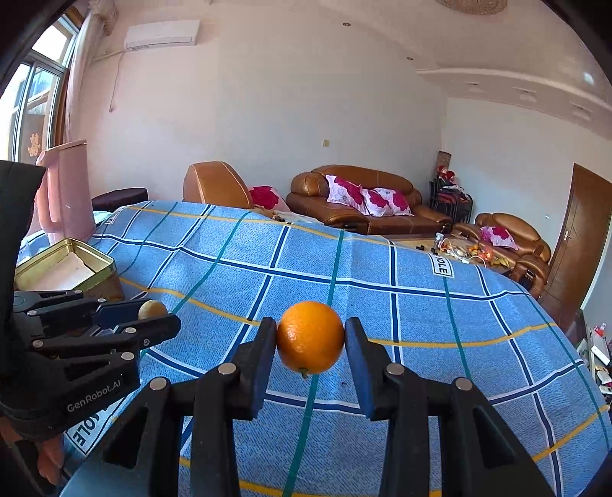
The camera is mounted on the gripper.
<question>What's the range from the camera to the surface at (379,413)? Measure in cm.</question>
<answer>about 6 cm</answer>
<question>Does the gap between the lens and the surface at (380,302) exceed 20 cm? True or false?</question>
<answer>true</answer>
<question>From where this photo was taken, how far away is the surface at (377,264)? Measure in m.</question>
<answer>about 0.30 m</answer>
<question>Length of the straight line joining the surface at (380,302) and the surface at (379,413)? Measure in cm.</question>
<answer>about 22 cm</answer>
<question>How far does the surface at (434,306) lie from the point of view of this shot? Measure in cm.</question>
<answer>about 26 cm</answer>
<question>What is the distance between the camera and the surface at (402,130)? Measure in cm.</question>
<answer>about 299 cm</answer>
